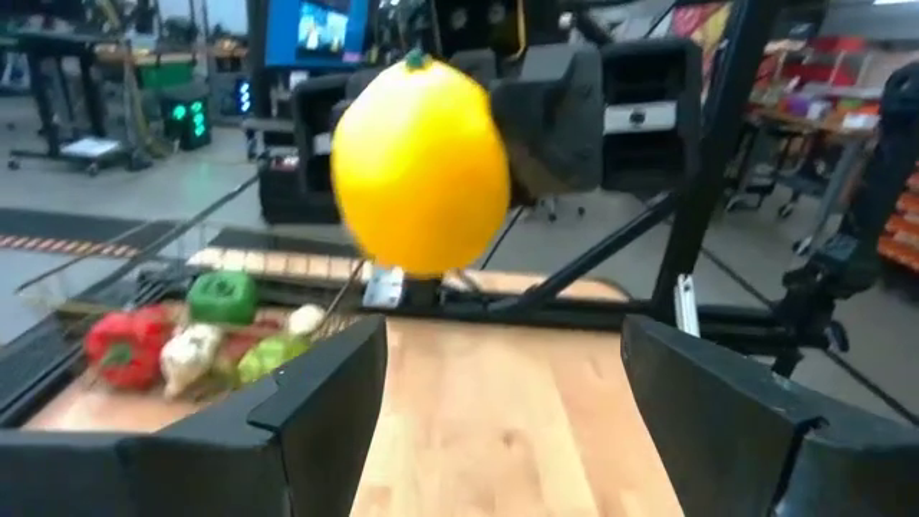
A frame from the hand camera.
Were this image turned on its side clockwise, would the red pepper at column 125, row 339 be shown below or above the yellow-orange round fruit at column 420, row 157?

Above

By the rule that equal-sized things look smaller with distance, which of two equal-sized objects at these positions would seem smallest, the yellow-orange round fruit at column 420, row 157 or the red pepper at column 125, row 339?

The red pepper

Suppose you skip the yellow-orange round fruit at column 420, row 157 except when it is farther from the camera than the red pepper at column 125, row 339. Do you skip the yellow-orange round fruit at column 420, row 157?

Yes

